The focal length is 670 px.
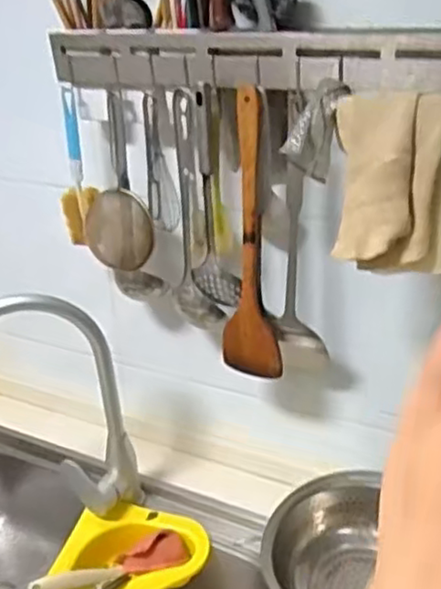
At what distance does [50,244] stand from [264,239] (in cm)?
72.7

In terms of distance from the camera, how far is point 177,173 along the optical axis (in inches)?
35.19

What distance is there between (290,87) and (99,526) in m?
0.659

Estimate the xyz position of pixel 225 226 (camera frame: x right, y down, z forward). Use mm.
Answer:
(7, -88, 882)

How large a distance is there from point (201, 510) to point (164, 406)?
192 mm

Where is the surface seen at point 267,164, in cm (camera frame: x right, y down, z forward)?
(5.9, -15.9, 83.1)

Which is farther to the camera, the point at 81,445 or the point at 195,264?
the point at 81,445

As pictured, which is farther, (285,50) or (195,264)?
(195,264)

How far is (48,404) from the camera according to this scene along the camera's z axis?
4.629 feet

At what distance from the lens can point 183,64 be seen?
0.837 m

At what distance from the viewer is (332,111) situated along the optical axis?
2.302ft

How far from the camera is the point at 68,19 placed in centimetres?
92.0

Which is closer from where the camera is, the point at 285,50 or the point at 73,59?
the point at 285,50

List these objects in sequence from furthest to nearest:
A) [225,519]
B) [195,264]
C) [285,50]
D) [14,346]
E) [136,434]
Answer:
[14,346]
[136,434]
[225,519]
[195,264]
[285,50]

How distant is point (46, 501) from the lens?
1238 millimetres

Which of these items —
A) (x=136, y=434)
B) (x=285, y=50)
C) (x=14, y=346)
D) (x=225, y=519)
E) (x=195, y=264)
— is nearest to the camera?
(x=285, y=50)

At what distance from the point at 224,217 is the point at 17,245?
689 mm

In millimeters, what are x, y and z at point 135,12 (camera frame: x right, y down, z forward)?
(-102, -342, 845)

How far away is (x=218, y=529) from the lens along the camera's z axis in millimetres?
1020

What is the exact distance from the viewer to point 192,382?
1.139 metres

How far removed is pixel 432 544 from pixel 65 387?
4.240 ft

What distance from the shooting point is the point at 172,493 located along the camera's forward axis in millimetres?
1065

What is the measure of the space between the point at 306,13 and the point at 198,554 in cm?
72.6
